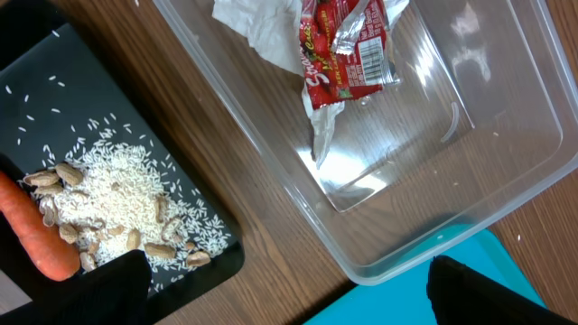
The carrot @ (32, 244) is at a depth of 261 millimeters.
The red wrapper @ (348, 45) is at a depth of 213 millimeters.
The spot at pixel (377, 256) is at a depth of 312 millimeters.
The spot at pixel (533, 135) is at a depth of 216 millimeters.
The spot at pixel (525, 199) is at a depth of 193 millimeters.
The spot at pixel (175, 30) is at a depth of 166 millimeters.
